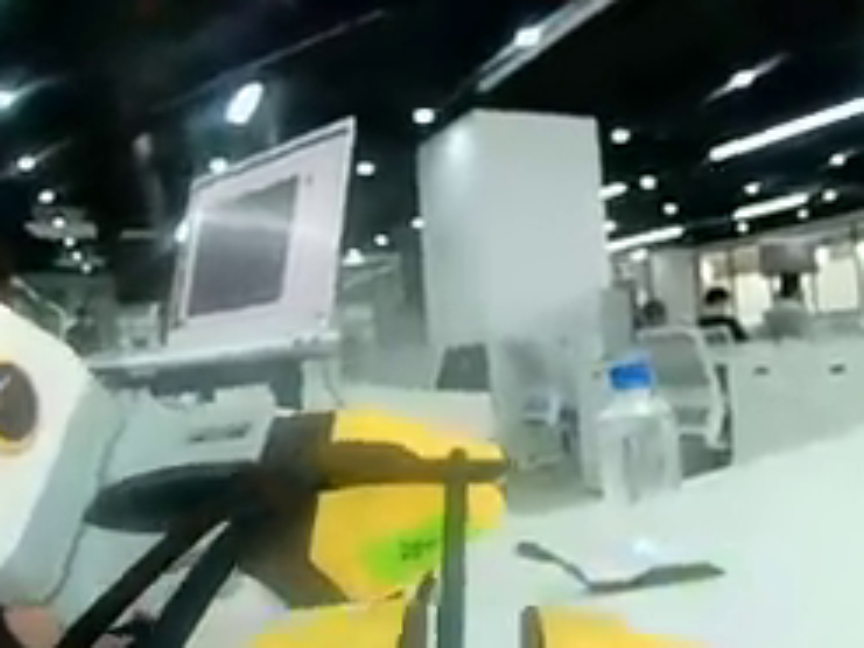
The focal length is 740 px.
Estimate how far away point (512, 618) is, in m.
0.406
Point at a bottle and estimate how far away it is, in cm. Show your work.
Location: (641, 450)
Edge pixels: (640, 359), (640, 499)
Size in pixels = 499 - 359 = 140 px
True size ~ 10.9 cm
Distance from the camera = focal length * true size / size in pixels = 740 * 10.9 / 140 = 57.6 cm
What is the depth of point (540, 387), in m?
4.510
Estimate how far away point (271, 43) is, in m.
0.873
